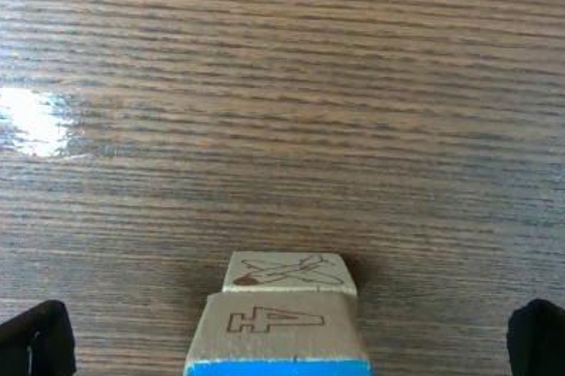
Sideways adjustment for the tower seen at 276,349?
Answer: Around 0.3 centimetres left.
